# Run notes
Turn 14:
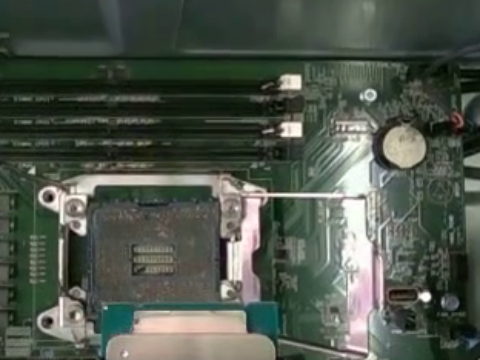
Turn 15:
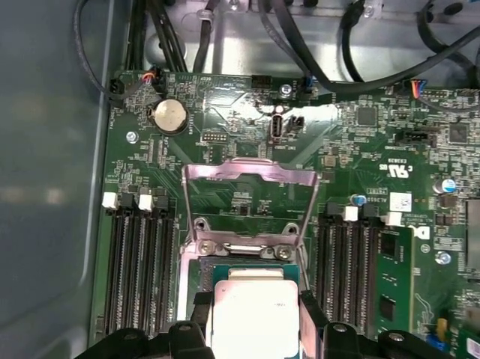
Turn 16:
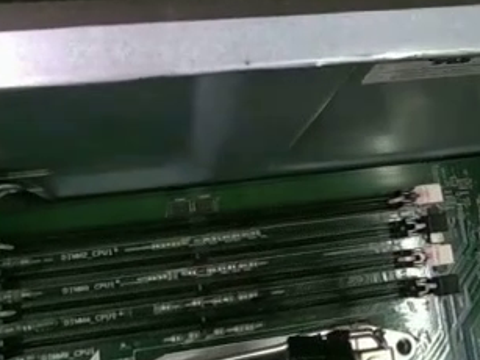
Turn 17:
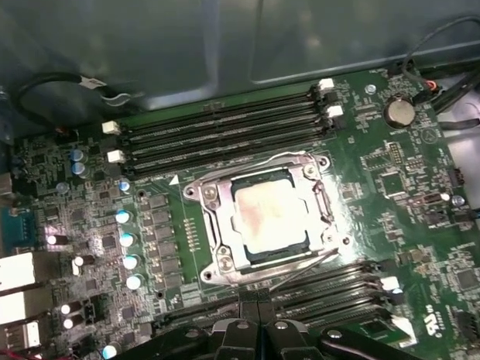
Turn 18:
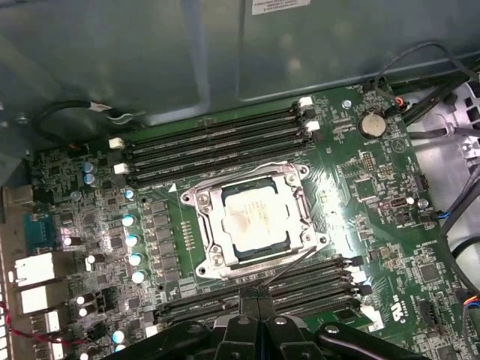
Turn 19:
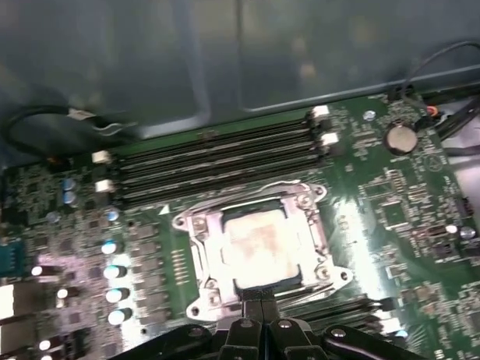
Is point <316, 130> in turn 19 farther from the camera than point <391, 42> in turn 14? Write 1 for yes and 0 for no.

0

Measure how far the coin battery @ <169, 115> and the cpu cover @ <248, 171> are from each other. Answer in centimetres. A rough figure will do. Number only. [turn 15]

8

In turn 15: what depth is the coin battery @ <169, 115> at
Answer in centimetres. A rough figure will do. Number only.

18

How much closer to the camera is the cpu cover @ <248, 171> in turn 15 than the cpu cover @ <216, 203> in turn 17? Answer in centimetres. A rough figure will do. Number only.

7

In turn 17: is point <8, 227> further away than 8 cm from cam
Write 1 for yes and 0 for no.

1

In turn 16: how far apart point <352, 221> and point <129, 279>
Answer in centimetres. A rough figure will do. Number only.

8

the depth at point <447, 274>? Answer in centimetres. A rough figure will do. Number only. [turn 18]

23

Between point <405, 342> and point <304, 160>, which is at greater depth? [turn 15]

point <304, 160>

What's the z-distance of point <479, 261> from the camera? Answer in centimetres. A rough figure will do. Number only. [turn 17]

21

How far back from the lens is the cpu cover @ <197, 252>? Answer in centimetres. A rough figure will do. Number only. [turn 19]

19

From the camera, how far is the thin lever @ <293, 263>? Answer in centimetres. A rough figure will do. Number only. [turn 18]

22

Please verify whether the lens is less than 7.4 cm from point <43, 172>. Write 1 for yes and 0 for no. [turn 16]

0

